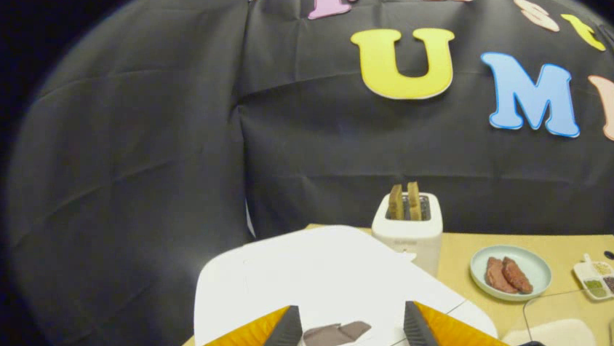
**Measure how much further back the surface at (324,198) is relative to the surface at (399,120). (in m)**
0.172

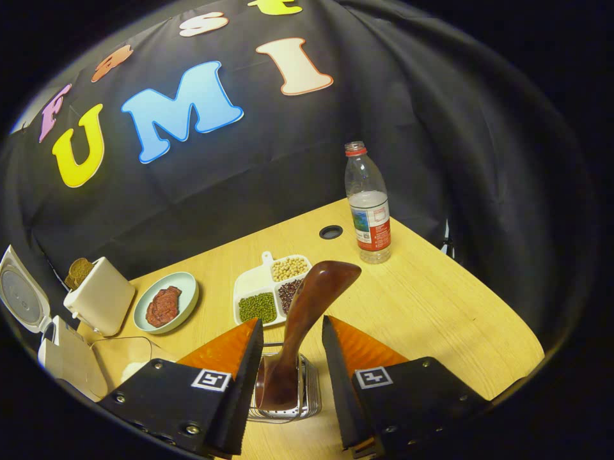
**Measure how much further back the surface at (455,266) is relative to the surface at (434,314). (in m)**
0.055

